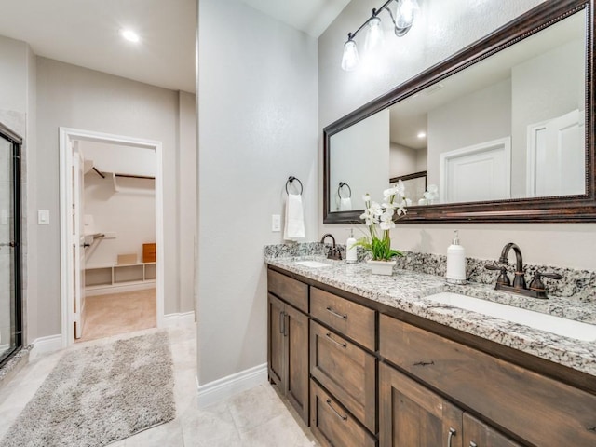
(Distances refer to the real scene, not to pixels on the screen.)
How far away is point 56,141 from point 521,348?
11.1 feet

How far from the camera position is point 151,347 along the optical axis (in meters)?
2.28

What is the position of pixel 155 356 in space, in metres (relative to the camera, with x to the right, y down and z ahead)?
(-1.22, 1.13, 2.14)

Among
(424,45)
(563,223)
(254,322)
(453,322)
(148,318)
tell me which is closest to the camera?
(453,322)

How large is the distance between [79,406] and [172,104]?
2797 mm

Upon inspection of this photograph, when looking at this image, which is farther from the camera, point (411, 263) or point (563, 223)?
point (411, 263)

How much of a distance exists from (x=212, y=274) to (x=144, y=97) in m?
2.29

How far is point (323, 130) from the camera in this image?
2.03 metres

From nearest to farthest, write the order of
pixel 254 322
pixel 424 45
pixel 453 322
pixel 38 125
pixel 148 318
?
pixel 453 322 → pixel 424 45 → pixel 254 322 → pixel 38 125 → pixel 148 318

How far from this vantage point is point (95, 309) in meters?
3.27

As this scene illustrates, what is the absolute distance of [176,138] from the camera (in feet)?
9.30

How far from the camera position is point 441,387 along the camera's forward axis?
712 mm

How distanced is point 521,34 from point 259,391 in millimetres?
2313

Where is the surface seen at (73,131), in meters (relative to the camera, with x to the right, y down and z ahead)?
(-2.12, -0.86, 2.37)

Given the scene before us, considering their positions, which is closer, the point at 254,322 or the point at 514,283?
the point at 514,283

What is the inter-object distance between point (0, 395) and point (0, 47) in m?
2.60

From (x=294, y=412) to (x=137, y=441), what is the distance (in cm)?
85

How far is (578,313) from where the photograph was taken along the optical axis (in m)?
0.73

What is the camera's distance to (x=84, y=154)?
12.3 feet

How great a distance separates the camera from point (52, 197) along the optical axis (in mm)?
2293

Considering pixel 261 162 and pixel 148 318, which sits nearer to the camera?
pixel 261 162

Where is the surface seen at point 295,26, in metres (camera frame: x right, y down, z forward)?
(-0.02, -1.55, 1.98)

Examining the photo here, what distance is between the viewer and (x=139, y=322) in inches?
113
